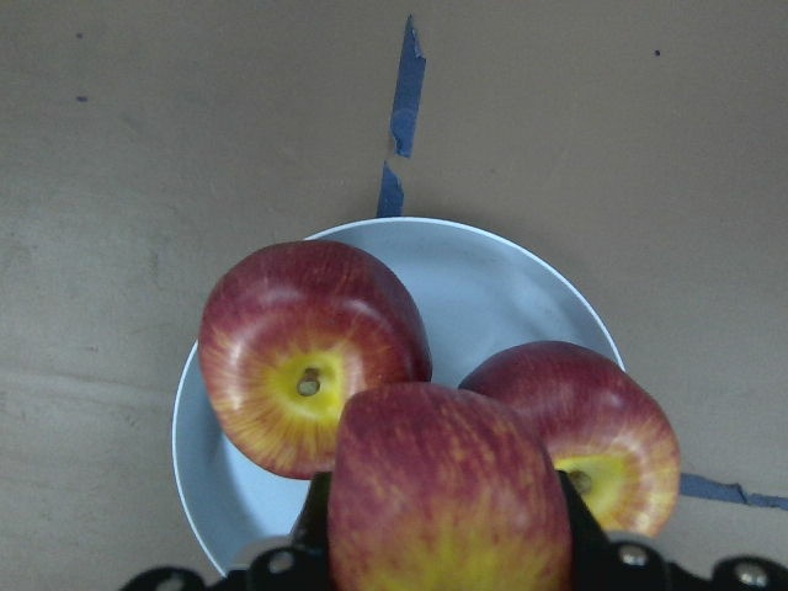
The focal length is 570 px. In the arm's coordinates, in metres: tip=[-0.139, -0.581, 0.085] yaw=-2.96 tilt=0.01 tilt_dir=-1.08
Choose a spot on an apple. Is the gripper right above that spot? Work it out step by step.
Apple: pixel (310, 325)
Spot straight below the gripper: (426, 417)
Error right in the picture ≈ -0.036 m
Error up in the picture ≈ 0.050 m
Picture right, in the arm's axes = (cos(yaw), sin(yaw)) = (cos(-2.96), sin(-2.96)) = (-0.984, -0.181)
Picture up, in the arm's axes = (-sin(yaw), cos(yaw)) = (0.181, -0.984)
Move = error right * picture right + error up * picture up = -0.036 * (-0.984, -0.181) + 0.050 * (0.181, -0.984) = (0.044, -0.043) m
Target = tip + move = (-0.139, -0.581) + (0.044, -0.043) = (-0.095, -0.624) m
Distance to move = sqrt(0.044^2 + (-0.043)^2) = 0.062 m
Lined up (within 0.02 m)? 0.062 >= 0.02, so no
